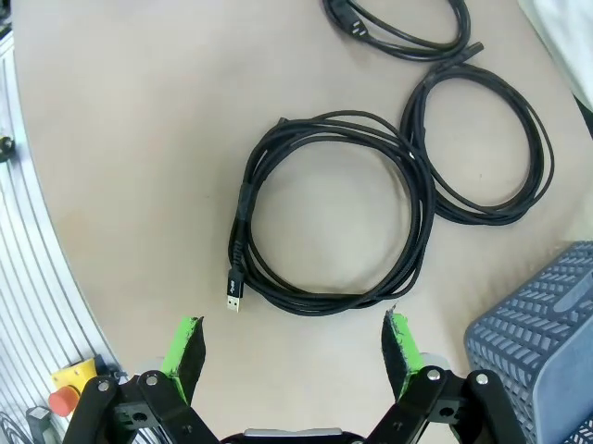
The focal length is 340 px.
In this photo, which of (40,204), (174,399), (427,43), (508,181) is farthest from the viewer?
(40,204)

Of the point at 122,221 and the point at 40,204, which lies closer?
the point at 122,221

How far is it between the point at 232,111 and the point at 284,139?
5.8cm

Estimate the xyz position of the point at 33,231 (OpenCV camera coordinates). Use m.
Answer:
(-0.414, 0.003, 0.414)

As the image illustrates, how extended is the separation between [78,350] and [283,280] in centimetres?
38.2

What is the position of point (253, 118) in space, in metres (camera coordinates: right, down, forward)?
(-0.037, -0.096, 0.278)

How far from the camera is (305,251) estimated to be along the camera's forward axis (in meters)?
0.281

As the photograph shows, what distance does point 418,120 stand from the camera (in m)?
0.269

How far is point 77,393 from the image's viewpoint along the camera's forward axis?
0.355 meters

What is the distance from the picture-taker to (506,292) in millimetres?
288

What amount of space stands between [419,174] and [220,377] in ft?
0.820

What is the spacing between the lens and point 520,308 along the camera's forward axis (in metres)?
0.249

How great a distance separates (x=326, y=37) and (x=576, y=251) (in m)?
0.341

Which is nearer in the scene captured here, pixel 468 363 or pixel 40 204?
pixel 468 363

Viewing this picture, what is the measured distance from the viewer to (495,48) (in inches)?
11.22

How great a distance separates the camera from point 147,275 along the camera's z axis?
27.7 cm

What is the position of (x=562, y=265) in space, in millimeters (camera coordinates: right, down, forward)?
(273, 36, 264)

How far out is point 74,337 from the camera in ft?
1.368

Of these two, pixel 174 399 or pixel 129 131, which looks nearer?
pixel 174 399

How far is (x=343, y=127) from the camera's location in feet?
0.834

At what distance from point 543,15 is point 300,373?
0.518 m

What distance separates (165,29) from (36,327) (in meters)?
0.486

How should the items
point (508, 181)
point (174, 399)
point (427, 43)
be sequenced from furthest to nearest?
1. point (508, 181)
2. point (427, 43)
3. point (174, 399)
